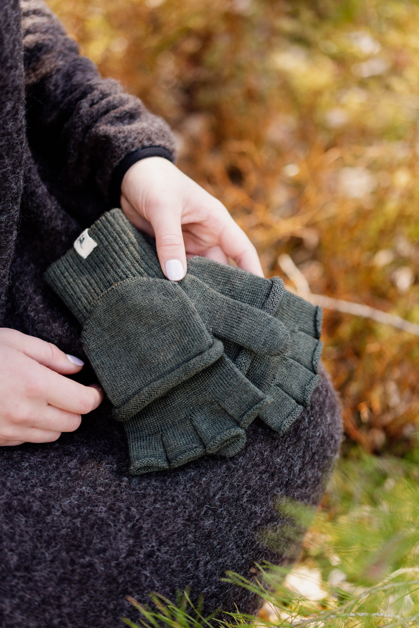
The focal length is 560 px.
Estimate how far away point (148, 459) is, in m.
0.379
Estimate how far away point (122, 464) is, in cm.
39.5
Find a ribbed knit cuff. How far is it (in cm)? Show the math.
Pixel: (100, 262)
Edge pixels: (57, 293), (139, 235)
Span in pixels = sqrt((139 - 57)^2 + (293 - 235)^2) = 100 px
Physical span ≈ 7.5 cm
Depth = focal length * physical span / span in pixels = 560 * 7.5 / 100 = 42.0 cm
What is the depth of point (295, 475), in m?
0.412
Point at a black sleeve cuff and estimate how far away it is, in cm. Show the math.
Pixel: (127, 166)
Edge pixels: (109, 190), (163, 146)
Span in pixels = sqrt((163 - 109)^2 + (190 - 146)^2) = 70 px
Physical span ≈ 5.6 cm
Depth = focal length * physical span / span in pixels = 560 * 5.6 / 70 = 44.8 cm
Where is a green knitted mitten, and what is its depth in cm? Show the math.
Pixel: (162, 347)
Edge pixels: (83, 234), (235, 451)
Span in pixels = sqrt((235 - 83)^2 + (451 - 234)^2) = 265 px
Physical span ≈ 18.8 cm
Depth = focal length * physical span / span in pixels = 560 * 18.8 / 265 = 39.7 cm
